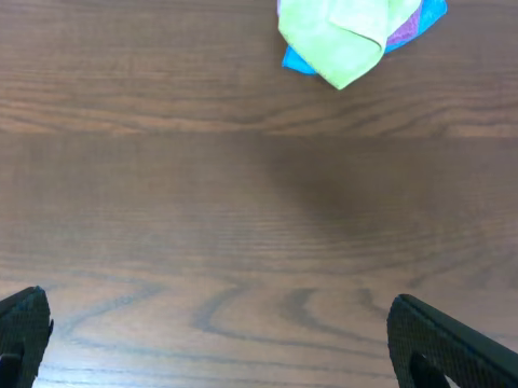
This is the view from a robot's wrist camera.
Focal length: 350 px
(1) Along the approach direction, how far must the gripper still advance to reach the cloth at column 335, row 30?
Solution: Approx. 39.5 cm.
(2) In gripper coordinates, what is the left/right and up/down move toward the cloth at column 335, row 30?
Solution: 14.2 cm to the right, 7.5 cm up.
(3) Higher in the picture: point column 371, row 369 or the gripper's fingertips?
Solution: The gripper's fingertips.
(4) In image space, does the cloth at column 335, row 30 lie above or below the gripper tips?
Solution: Above.
